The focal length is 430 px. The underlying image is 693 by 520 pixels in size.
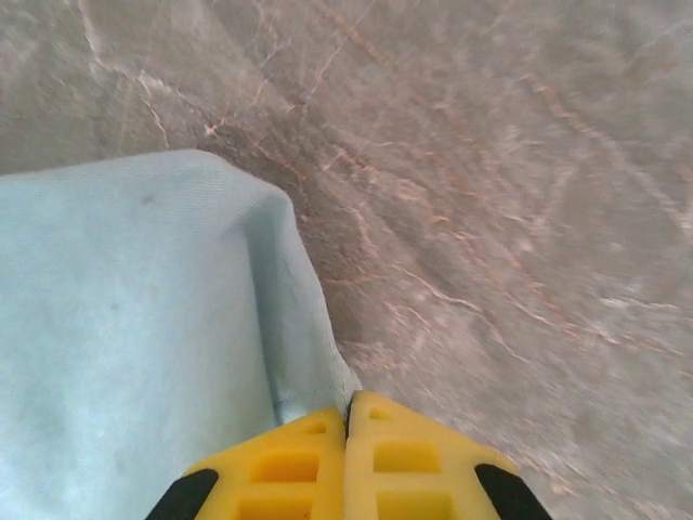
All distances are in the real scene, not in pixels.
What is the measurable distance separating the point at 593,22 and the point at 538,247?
58 millimetres

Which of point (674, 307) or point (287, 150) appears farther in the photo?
point (674, 307)

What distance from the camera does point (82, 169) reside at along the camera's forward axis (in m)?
0.091

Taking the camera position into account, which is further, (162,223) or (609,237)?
(609,237)

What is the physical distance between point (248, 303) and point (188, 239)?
20 millimetres

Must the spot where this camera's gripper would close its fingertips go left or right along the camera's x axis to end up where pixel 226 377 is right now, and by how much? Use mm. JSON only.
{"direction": "left", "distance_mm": 29}

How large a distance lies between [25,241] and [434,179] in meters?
0.094

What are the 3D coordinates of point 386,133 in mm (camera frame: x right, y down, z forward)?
(11, -31, 102)

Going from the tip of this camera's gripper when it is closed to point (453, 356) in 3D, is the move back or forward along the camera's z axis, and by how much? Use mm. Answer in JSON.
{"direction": "forward", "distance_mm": 26}

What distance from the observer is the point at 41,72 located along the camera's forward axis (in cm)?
8.7

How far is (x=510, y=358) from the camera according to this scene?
0.406ft

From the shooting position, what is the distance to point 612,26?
10.7 cm

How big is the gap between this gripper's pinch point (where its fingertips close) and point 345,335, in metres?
0.024

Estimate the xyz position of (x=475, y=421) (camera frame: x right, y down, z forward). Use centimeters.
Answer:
(4.0, 4.8, 12.7)

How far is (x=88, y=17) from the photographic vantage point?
0.086 meters

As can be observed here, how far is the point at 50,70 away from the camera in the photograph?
0.285 feet

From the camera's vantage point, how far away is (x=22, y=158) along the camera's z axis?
8.9cm

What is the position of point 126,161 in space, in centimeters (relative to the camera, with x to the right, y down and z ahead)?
(-4.7, -2.1, 9.2)

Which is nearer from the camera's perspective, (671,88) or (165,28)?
(165,28)

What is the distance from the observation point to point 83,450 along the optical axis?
0.101 metres

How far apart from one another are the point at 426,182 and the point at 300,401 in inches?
2.49

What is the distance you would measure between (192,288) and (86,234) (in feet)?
0.082

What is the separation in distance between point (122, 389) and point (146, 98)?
0.067 meters

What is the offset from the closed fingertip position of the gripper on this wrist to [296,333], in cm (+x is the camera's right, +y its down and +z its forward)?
(-1.2, -1.7, 1.0)

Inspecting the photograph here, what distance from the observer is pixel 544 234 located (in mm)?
117
